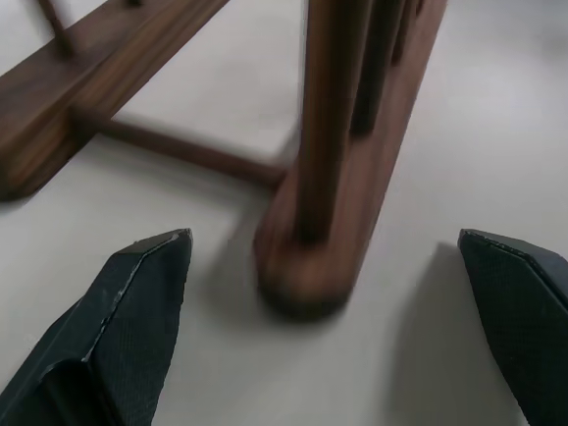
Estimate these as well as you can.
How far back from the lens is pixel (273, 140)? 129 mm, roughly.
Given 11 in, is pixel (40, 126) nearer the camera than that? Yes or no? yes
